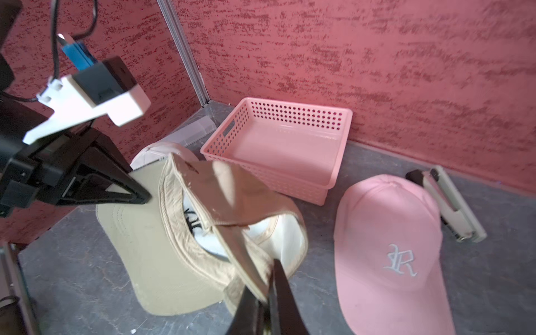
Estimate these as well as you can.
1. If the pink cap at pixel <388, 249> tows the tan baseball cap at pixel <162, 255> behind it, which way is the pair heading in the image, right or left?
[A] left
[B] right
[B] right
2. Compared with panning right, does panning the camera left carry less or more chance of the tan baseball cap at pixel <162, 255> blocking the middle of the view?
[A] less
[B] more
[B] more
